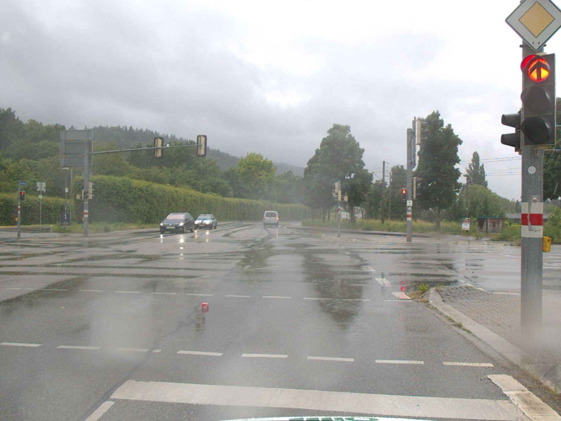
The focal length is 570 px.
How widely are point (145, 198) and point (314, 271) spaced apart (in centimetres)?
1704

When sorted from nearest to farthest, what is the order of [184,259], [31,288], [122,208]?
[31,288]
[184,259]
[122,208]

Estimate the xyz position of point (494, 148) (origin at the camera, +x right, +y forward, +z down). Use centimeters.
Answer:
(298, 776, -82)

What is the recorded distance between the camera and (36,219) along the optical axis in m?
53.8

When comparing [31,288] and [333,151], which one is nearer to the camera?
[31,288]

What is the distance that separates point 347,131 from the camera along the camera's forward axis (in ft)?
180

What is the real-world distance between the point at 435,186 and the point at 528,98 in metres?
38.6

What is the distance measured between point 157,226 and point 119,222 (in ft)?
21.8

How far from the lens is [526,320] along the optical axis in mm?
7537

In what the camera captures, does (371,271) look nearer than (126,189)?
Yes

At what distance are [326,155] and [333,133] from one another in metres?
2.14

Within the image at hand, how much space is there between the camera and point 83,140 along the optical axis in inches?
1535

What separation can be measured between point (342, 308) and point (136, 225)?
39.7m

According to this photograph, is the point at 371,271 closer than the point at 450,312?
No

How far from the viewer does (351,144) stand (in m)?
52.1

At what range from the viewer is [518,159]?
7.58m

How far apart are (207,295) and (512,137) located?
5710 mm

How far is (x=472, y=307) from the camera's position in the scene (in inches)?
343

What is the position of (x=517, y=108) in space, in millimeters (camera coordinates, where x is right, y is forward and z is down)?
(3247, 7615, -1333)

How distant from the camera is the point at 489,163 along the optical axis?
7.83m

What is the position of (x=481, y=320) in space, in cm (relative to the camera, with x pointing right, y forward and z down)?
(281, 782, 147)

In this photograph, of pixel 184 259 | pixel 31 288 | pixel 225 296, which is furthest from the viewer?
pixel 184 259

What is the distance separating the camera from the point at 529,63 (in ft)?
24.0
